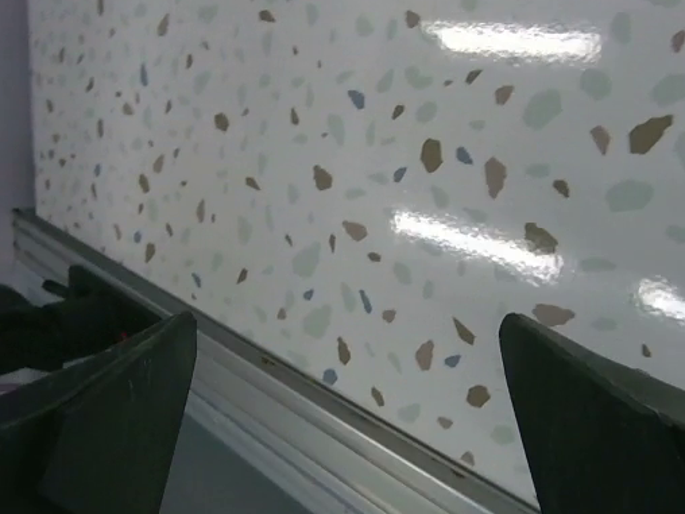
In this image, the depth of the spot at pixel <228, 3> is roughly 395 mm.
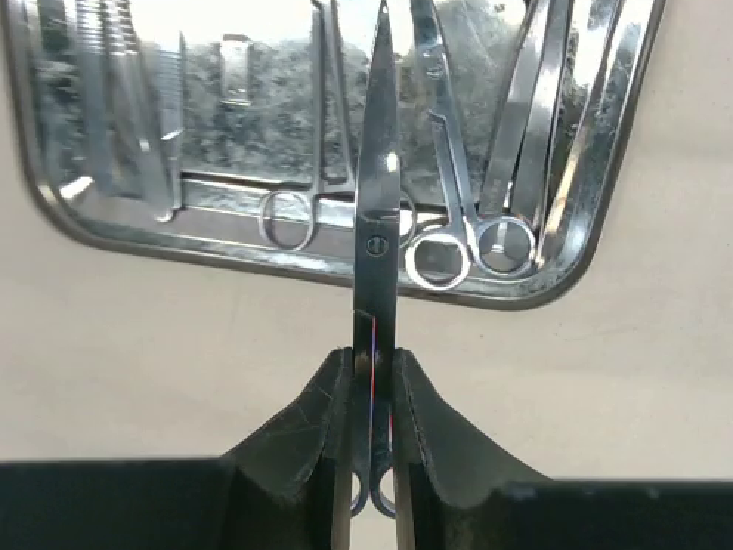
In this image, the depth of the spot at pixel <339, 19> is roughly 222 mm.
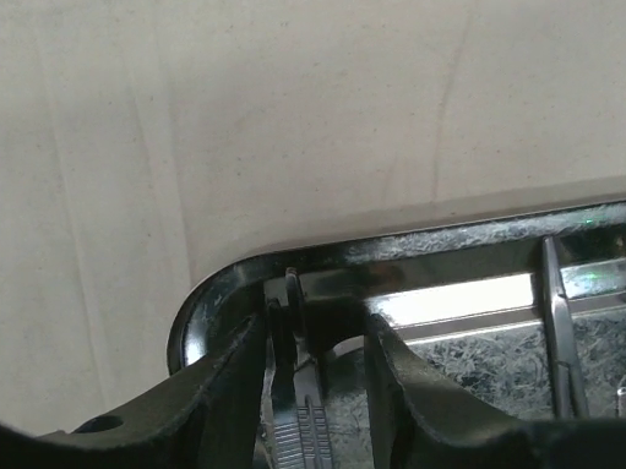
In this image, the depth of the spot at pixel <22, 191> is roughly 147 mm.
